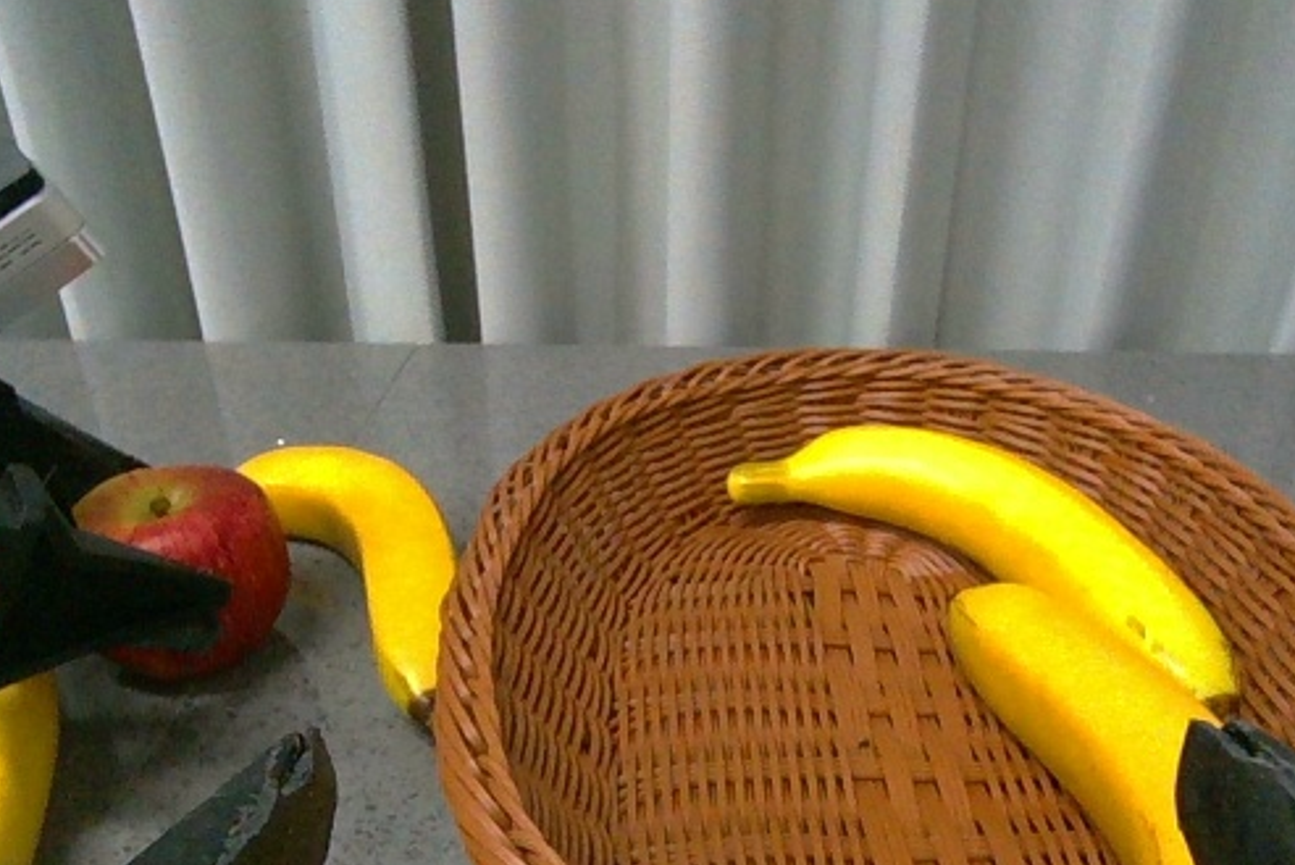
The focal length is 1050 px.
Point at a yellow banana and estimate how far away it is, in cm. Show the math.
Position in the image: (1033, 529)
Endpoints: (804, 447), (1215, 621)
Size in pixels = sqrt((1215 - 804)**2 + (621 - 447)**2) = 446 px
Actual size ~ 15.8 cm
Depth = focal length * actual size / size in pixels = 1050 * 15.8 / 446 = 37.2 cm
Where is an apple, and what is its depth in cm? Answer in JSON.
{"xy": [198, 516], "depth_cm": 34.0}
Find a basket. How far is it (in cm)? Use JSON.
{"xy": [734, 792], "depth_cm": 29.9}
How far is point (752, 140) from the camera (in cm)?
60.9
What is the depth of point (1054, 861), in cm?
27.7
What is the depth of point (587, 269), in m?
0.655
